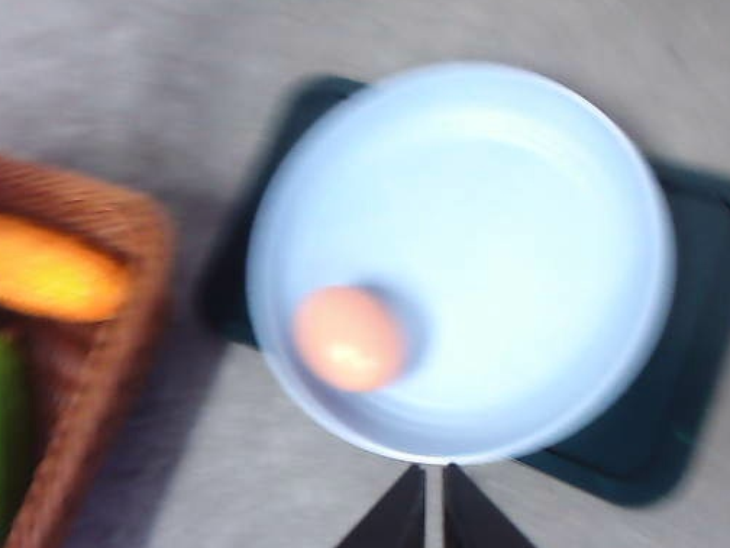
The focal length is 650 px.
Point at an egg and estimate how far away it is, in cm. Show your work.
Pixel: (349, 338)
Edge pixels: (294, 339), (404, 339)
Size in the image = 404 - 294 = 110 px
Actual size ≈ 5.4 cm
Depth = focal length × actual size / size in the image = 650 × 5.4 / 110 = 31.9 cm
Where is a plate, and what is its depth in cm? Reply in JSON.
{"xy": [468, 193], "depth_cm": 33.8}
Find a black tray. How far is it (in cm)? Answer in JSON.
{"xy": [632, 454], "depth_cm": 29.4}
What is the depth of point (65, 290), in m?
0.33
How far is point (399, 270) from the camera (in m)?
0.34
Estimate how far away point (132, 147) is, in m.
0.41
